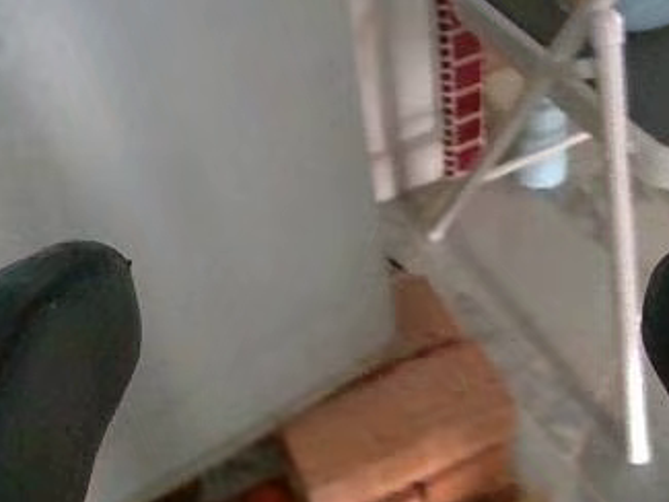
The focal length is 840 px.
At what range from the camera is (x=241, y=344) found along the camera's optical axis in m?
0.702

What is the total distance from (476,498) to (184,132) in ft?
1.679

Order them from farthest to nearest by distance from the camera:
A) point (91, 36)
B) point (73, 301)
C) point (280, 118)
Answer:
point (280, 118), point (91, 36), point (73, 301)

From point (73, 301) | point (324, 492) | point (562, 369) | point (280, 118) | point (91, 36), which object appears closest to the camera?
point (73, 301)

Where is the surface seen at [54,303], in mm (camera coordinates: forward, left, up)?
(79, 26, -5)

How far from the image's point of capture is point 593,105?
74.5 centimetres

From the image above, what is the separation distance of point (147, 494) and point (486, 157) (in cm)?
49.6

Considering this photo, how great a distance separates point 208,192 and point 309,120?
0.285ft

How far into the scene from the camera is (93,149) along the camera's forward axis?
0.511m

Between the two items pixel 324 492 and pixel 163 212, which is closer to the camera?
pixel 163 212

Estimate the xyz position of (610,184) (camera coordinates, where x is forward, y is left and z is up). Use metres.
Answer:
(0.735, -0.242, 0.059)

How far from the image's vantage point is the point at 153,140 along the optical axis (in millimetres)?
530

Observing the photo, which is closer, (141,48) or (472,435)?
(141,48)

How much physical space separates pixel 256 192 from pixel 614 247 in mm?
362

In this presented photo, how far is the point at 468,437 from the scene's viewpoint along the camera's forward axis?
0.798m

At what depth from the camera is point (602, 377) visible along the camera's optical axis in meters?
1.001

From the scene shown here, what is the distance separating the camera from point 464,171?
4.100 ft

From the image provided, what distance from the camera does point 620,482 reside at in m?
0.914

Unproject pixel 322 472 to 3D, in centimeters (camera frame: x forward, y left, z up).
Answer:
(77.2, 1.2, -20.2)

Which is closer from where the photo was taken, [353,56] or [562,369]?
[353,56]

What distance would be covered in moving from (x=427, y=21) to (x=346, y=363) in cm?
51.3

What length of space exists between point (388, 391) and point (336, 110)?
12.80 inches

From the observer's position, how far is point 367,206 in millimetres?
688
